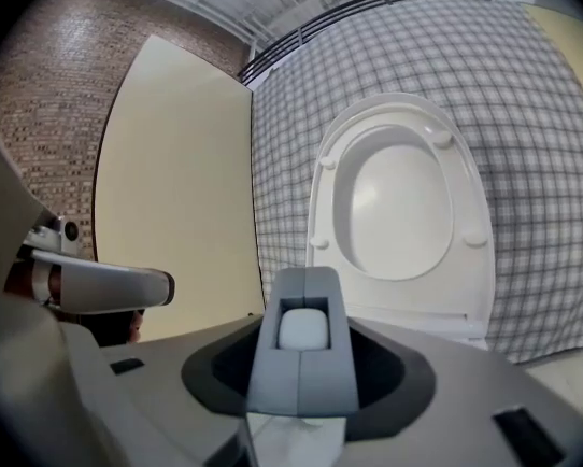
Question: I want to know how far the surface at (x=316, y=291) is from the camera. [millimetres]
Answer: It's roughly 87 millimetres from the lens.

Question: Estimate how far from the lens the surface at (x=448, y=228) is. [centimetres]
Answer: Somewhere near 21.1 centimetres.

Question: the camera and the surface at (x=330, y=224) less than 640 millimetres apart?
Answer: yes

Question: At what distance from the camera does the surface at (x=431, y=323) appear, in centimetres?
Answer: The camera is 20.0 centimetres from the surface at (x=431, y=323).

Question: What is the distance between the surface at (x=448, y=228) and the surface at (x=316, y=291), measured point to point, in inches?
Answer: About 11.5 inches, straight-line.

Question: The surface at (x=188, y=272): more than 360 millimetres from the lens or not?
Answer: yes

